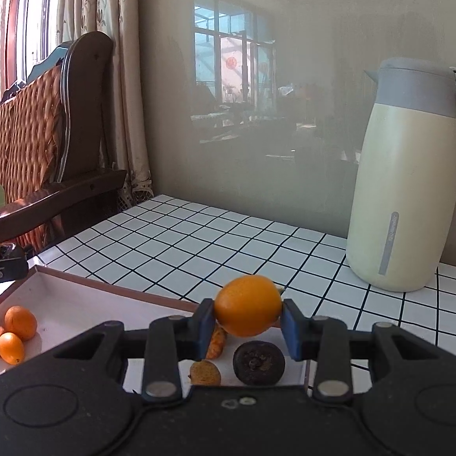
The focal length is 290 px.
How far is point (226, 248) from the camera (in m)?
0.428
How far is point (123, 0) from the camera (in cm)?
44.7
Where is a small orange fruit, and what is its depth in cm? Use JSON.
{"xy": [10, 346], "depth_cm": 20.2}
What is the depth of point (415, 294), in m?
0.319
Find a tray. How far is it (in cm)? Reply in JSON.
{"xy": [66, 303], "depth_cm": 29.0}
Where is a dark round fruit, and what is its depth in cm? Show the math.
Position in the image: (258, 362)
Opposite edges: (232, 363), (285, 363)
Size in the image = 285 − 232 = 53 px
Physical size ≈ 4.2 cm
Depth = focal length × physical size / size in the image = 290 × 4.2 / 53 = 23.0 cm
